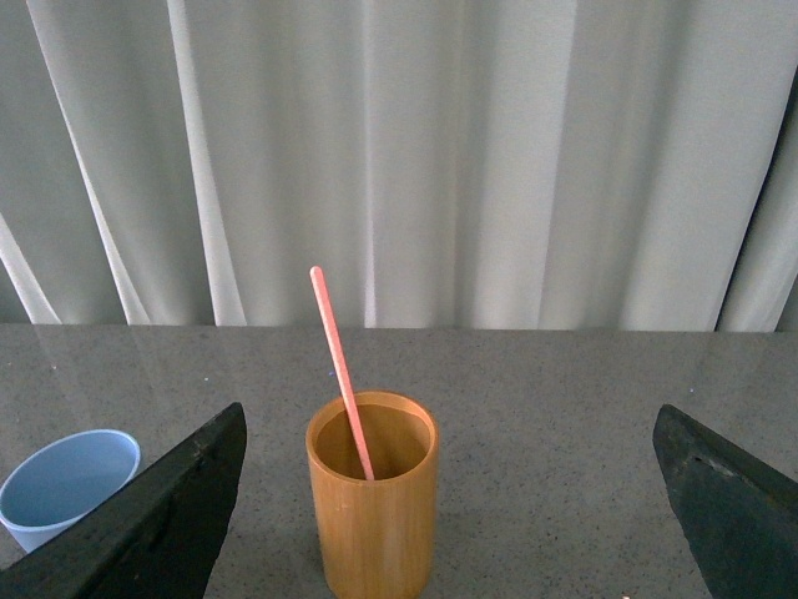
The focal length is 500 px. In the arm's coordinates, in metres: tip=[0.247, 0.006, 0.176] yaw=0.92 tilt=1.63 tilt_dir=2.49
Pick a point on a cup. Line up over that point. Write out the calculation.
Cup: at (375, 523)
Where the gripper would land: below the image
Gap right in the image ~ -0.028 m
Gap up in the image ~ 0.122 m
Image right, in the arm's axes = (cos(yaw), sin(yaw)) = (cos(0.92), sin(0.92)) = (0.606, 0.796)
Image up, in the arm's axes = (-sin(yaw), cos(yaw)) = (-0.796, 0.606)
Move = gap right * image right + gap up * image up = -0.028 * (0.606, 0.796) + 0.122 * (-0.796, 0.606) = (-0.114, 0.052) m
Goal = tip + move = (0.247, 0.006) + (-0.114, 0.052) = (0.133, 0.058) m
Distance to move = sqrt((-0.114)**2 + 0.052**2) = 0.125 m
Lined up already (within 0.02 m)? 0.125 >= 0.02, so no
